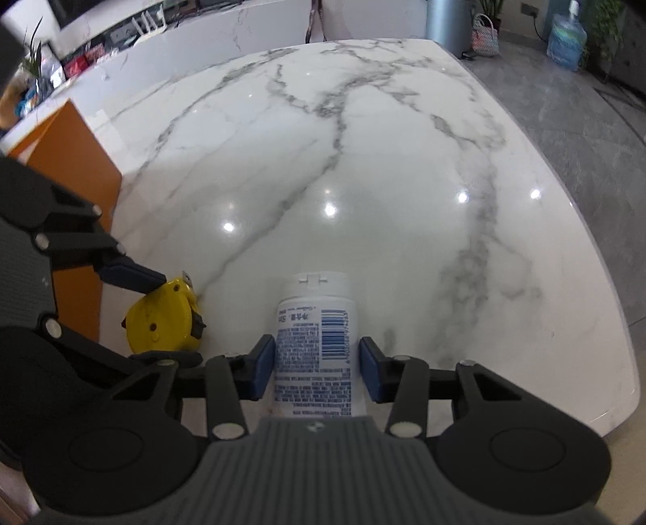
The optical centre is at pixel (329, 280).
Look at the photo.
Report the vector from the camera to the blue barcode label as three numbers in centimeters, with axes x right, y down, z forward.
[0.7, 2.8, 13.2]
